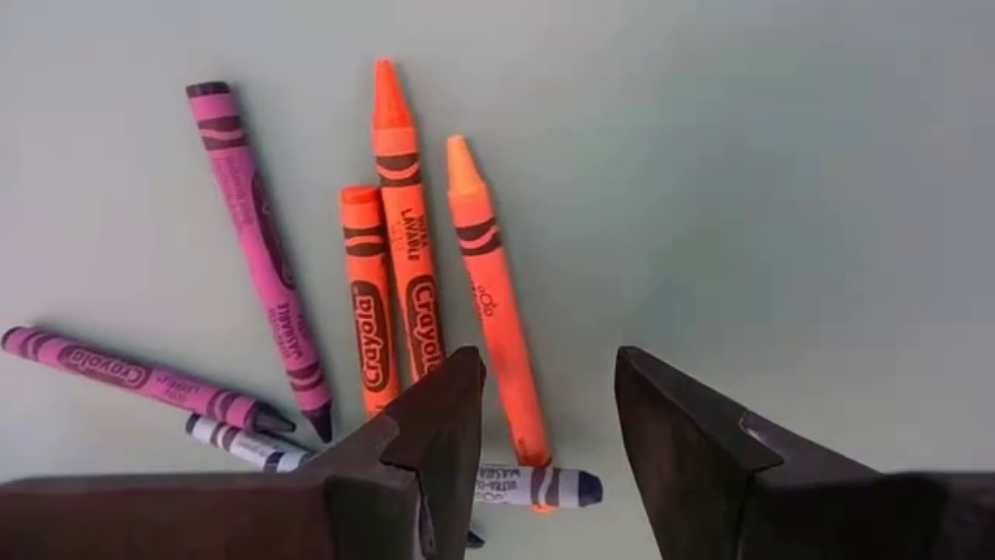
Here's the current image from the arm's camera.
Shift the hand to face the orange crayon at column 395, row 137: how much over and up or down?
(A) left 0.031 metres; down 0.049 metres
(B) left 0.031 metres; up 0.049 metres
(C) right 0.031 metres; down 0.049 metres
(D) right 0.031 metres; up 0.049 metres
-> (B)
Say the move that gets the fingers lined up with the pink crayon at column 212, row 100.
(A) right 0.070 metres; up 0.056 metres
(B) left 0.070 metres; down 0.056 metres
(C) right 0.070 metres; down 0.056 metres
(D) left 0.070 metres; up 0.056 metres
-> (D)
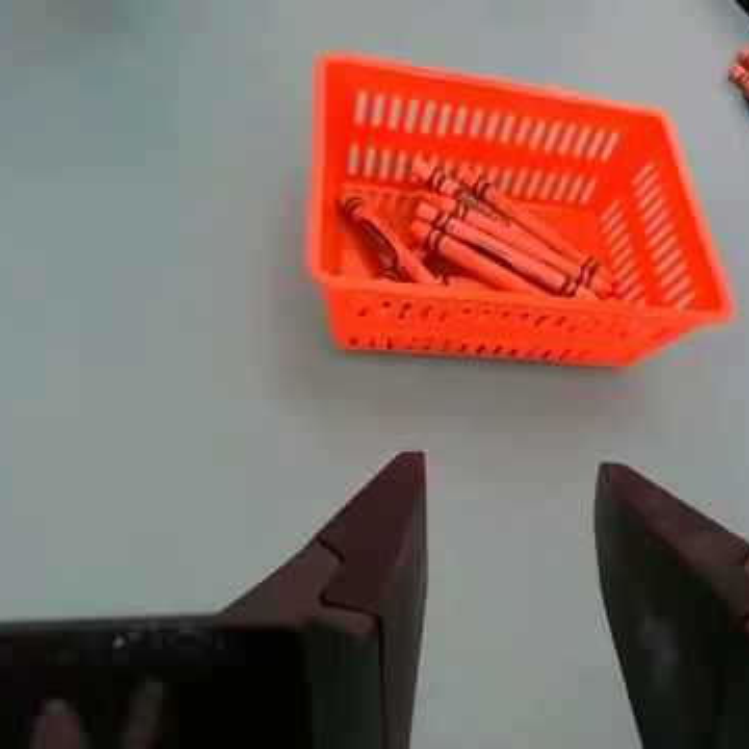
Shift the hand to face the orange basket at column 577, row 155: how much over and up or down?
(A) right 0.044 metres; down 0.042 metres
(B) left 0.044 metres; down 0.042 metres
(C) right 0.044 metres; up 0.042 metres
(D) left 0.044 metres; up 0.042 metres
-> (C)
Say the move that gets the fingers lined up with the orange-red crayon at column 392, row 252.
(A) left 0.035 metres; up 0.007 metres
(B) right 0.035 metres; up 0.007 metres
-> (A)
